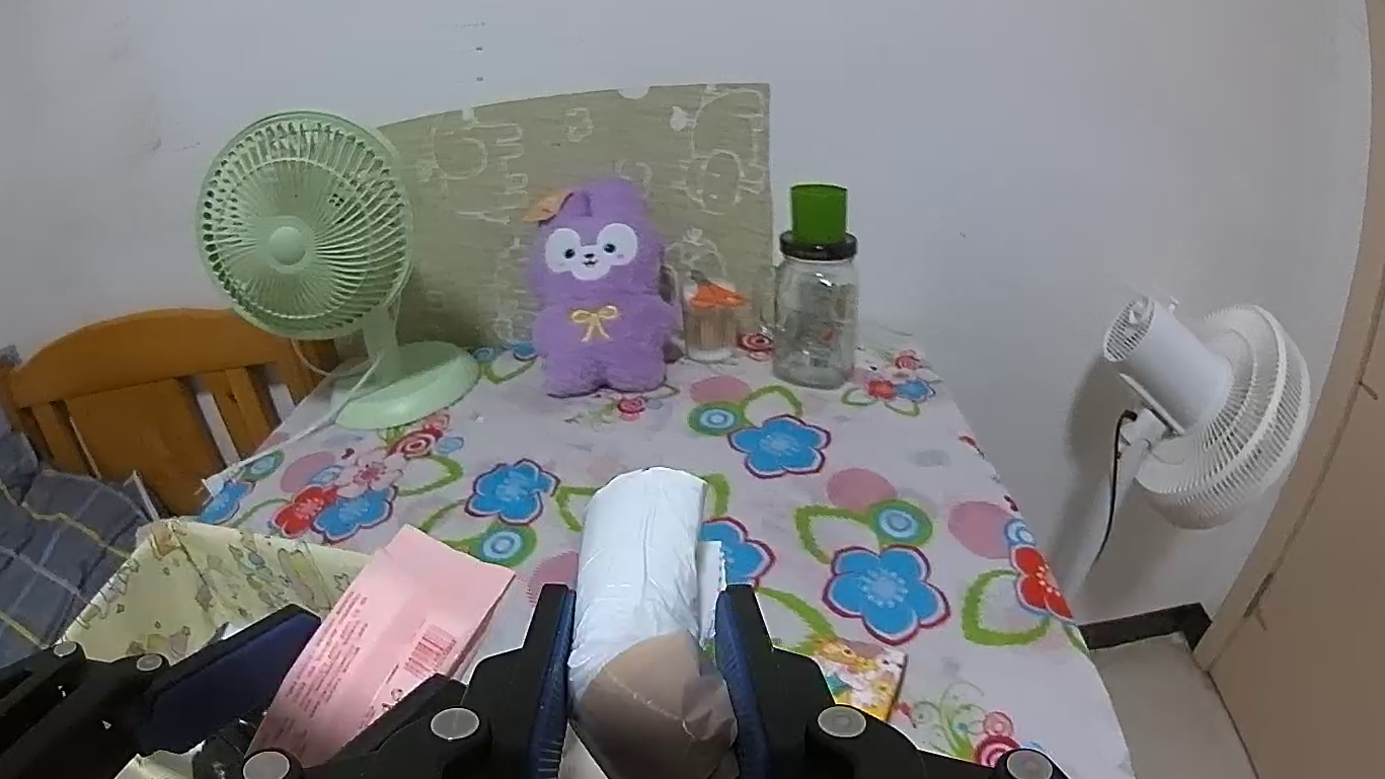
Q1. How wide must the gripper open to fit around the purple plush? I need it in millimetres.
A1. 124 millimeters

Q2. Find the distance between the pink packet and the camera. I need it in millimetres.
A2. 137 millimeters

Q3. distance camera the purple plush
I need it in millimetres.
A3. 579 millimeters

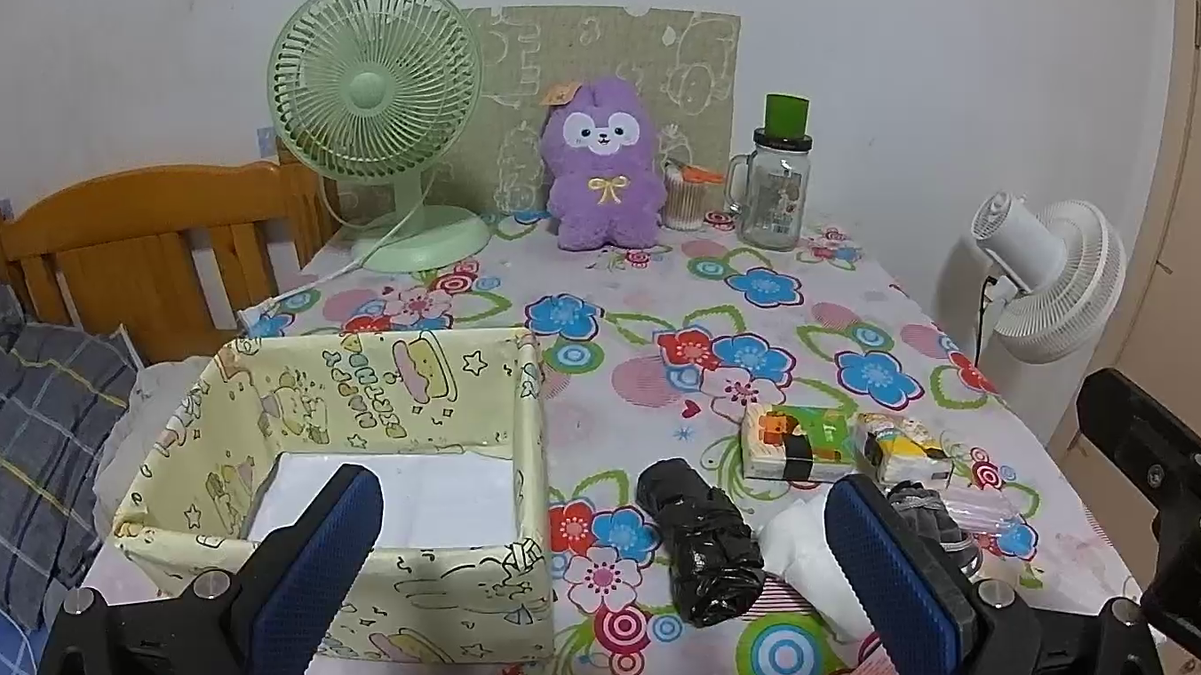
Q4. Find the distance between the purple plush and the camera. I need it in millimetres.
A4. 620 millimeters

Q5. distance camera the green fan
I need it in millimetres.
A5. 437 millimeters

